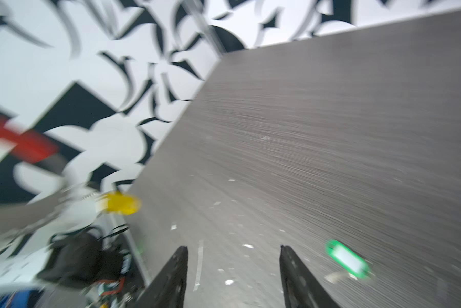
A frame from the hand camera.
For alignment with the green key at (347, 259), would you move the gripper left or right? Right, no doubt.
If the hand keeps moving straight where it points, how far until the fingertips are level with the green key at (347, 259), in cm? That'd be 7.8 cm.
